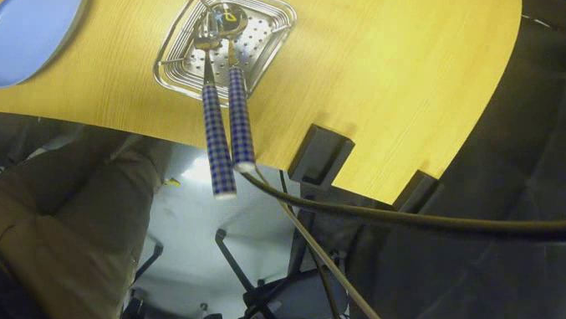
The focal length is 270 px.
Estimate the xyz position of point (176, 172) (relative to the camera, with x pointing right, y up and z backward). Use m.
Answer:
(-0.435, -0.048, -1.075)

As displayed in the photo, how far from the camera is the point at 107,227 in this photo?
0.35 m

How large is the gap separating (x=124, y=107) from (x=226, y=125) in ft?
0.41

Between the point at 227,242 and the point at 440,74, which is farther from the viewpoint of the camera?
the point at 227,242

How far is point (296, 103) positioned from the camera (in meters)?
0.30

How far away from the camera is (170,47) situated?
0.831ft

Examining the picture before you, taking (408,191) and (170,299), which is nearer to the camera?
(408,191)

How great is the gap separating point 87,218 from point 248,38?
1.174ft

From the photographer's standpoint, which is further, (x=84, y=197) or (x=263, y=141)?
(x=84, y=197)

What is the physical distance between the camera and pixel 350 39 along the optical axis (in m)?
0.27

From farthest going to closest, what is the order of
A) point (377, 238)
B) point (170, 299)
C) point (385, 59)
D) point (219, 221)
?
point (170, 299) > point (219, 221) > point (377, 238) > point (385, 59)

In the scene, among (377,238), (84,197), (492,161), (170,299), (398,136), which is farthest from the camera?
(170,299)

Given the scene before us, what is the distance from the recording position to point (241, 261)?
4.277 ft

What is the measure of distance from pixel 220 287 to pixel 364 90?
1510 mm

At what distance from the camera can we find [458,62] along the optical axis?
277 mm

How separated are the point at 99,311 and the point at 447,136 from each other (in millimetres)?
530

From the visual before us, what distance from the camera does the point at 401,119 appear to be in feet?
1.02

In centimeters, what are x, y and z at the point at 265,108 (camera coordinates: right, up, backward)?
(-1.8, 6.5, -29.8)

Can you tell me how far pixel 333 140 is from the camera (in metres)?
0.31

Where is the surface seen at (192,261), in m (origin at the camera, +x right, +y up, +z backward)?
(-0.482, -0.600, -1.293)

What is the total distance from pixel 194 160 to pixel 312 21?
0.91 m

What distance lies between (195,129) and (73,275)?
0.26 metres

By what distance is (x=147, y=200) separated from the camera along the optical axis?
50.9 cm
